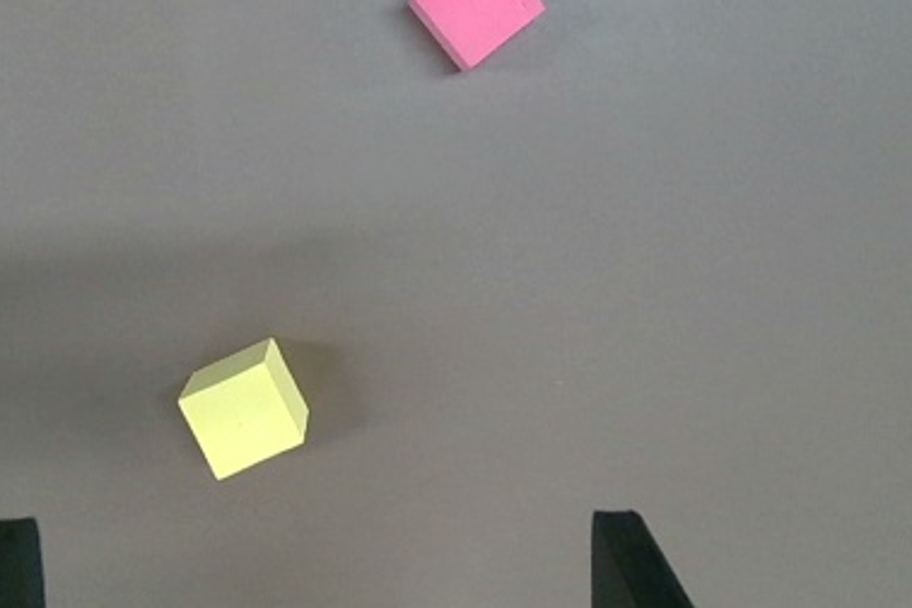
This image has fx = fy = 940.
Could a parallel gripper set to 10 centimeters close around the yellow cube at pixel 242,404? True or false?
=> true
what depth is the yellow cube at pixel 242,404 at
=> about 59.8 centimeters
